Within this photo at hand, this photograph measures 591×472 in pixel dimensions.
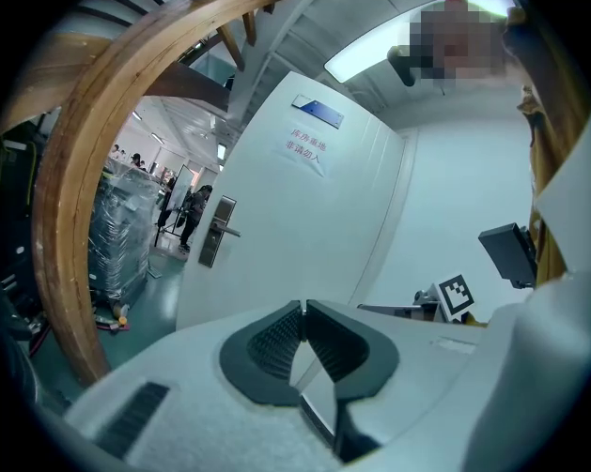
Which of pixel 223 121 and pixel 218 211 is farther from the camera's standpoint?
pixel 223 121

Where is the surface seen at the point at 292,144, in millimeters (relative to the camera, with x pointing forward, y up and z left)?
(637, 457, 15)

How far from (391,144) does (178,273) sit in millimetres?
2792

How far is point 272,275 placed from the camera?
0.69m

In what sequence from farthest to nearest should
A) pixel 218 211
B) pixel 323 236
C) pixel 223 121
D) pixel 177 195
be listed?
1. pixel 177 195
2. pixel 223 121
3. pixel 323 236
4. pixel 218 211

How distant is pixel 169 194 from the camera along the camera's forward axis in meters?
2.33

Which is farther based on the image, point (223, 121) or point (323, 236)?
point (223, 121)

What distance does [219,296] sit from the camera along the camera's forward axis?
64.8 centimetres

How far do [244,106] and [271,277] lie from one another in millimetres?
2307

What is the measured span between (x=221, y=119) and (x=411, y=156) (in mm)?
2858

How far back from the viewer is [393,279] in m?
0.64

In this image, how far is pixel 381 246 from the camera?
0.75 meters

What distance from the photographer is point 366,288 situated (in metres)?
0.74

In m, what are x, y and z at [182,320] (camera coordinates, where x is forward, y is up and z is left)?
(0.615, -0.483, 0.639)

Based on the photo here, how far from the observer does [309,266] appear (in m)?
0.72

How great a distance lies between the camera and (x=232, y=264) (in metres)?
0.65

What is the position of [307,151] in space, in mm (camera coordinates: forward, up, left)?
(653, 429, -61)

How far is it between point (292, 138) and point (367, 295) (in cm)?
94.4

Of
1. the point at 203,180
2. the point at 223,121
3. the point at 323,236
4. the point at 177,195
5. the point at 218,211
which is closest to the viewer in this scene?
the point at 218,211

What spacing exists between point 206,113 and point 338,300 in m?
3.43

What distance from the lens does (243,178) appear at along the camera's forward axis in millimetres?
618

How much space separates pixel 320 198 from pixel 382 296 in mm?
614

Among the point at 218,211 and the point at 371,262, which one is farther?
the point at 371,262
